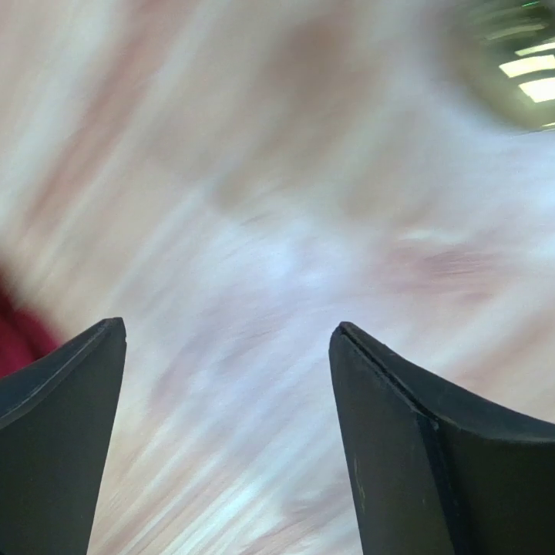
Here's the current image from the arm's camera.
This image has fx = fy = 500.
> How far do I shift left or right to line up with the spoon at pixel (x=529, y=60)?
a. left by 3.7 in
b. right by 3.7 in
b
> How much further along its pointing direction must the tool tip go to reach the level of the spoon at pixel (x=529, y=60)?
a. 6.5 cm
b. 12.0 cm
a
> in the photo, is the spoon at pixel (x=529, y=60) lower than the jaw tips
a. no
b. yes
a
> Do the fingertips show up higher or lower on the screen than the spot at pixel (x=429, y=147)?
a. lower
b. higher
a
